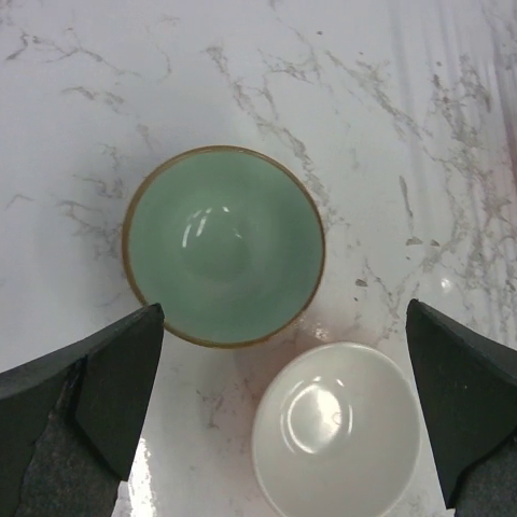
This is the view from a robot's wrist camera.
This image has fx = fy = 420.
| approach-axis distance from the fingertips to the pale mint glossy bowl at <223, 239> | 11.6cm |
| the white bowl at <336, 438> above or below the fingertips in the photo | below |
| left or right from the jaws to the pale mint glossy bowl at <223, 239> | left |
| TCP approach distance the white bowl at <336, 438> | 1.8cm |
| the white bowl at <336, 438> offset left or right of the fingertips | right 3.9cm |
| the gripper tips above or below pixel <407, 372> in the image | above |
